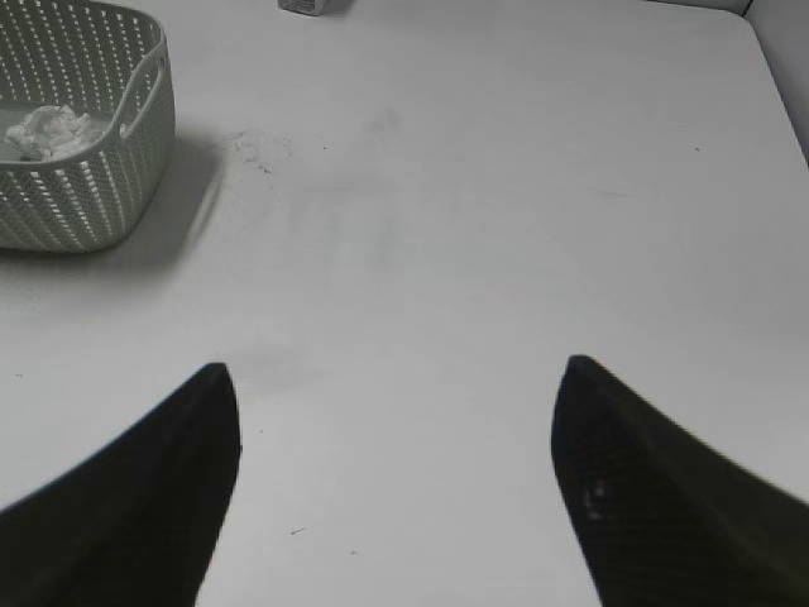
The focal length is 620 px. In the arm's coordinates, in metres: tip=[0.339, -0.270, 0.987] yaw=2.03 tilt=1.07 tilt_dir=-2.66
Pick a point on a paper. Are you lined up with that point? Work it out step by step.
Paper: at (44, 130)
Spot straight below the gripper: (415, 605)
Offset right in the picture ≈ -0.238 m
Offset up in the picture ≈ 0.279 m
Picture right, in the arm's axes = (cos(yaw), sin(yaw)) = (cos(2.03), sin(2.03)) = (-0.443, 0.896)
Picture up, in the arm's axes = (-sin(yaw), cos(yaw)) = (-0.896, -0.443)
Move = offset right × picture right + offset up × picture up = -0.238 × (-0.443, 0.896) + 0.279 × (-0.896, -0.443) = (-0.145, -0.337) m
Goal = tip + move = (0.339, -0.270) + (-0.145, -0.337) = (0.194, -0.607) m
Length of the move = √((-0.145)² + (-0.337)²) = 0.367 m
Lined up (within 0.02 m)? 0.367 ≥ 0.02, so no
